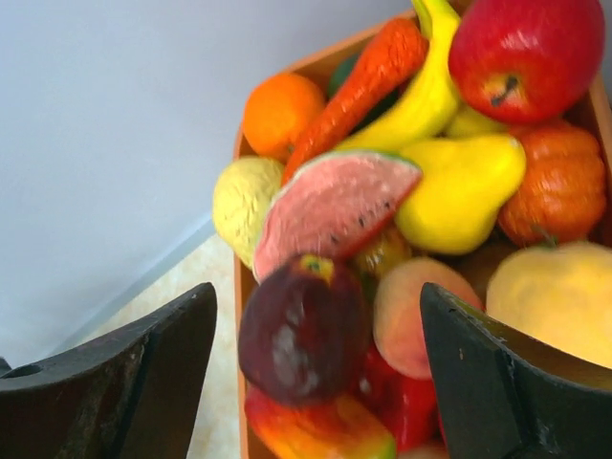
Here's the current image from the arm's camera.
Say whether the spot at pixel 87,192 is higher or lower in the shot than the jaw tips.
The spot at pixel 87,192 is higher in the shot.

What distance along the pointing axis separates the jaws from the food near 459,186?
86 millimeters more.

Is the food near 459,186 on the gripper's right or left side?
That's right.

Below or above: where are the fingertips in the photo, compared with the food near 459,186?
The fingertips appear below the food near 459,186 in the photo.

